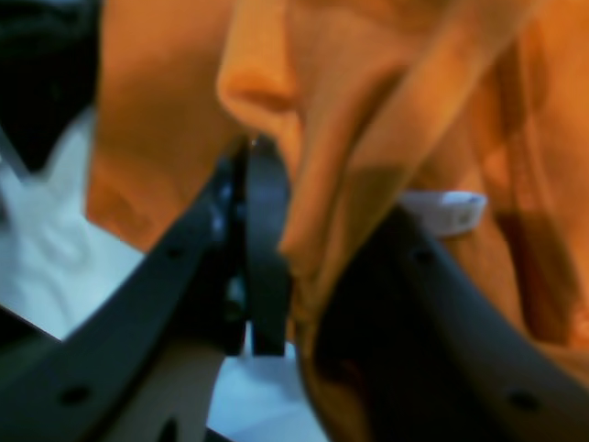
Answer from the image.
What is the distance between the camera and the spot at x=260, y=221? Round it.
approximately 9 centimetres
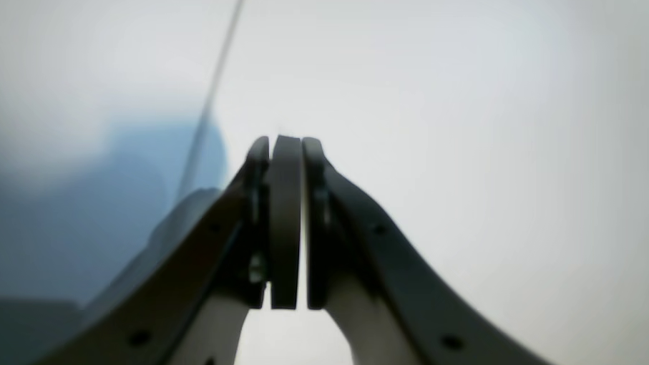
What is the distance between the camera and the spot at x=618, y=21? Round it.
approximately 32 centimetres
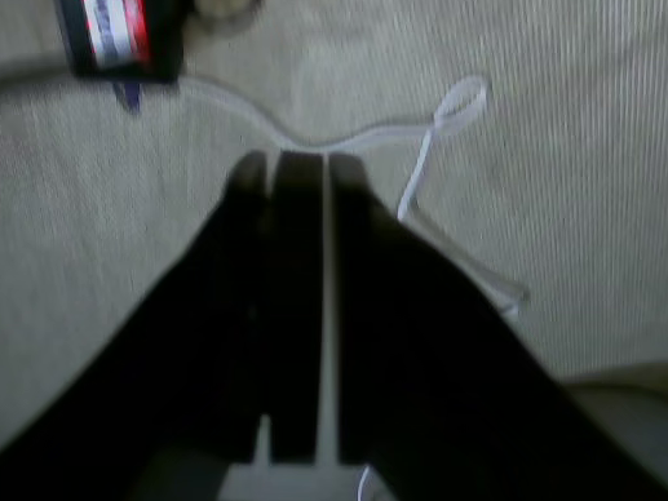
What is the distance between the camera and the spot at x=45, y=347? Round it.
approximately 106 centimetres
